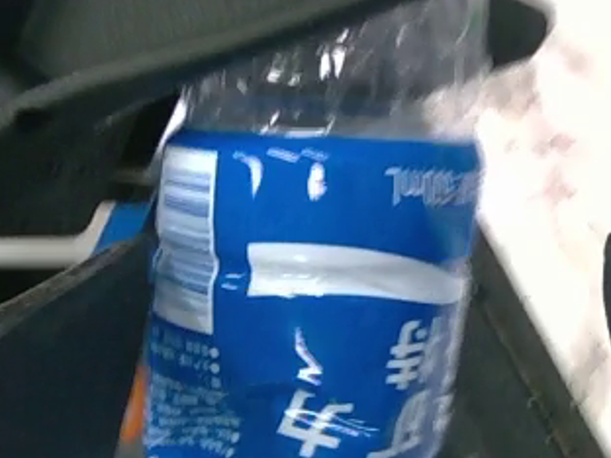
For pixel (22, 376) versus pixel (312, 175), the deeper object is pixel (312, 175).
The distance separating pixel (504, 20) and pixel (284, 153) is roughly 0.063 m.
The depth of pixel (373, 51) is 0.147 m.
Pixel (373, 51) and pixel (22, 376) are 0.083 m apart.
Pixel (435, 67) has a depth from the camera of 0.150 m.
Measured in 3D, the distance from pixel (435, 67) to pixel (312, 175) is 0.040 m.
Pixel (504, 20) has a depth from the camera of 0.159 m.
